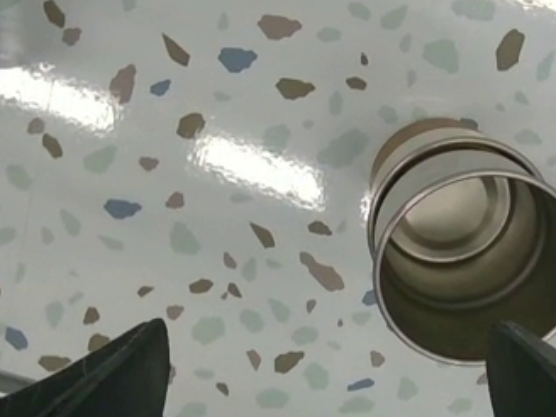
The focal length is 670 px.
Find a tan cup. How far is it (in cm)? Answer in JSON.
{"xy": [478, 246], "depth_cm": 31.5}
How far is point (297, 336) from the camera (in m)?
0.391
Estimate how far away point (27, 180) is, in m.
0.358
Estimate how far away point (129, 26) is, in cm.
33.0
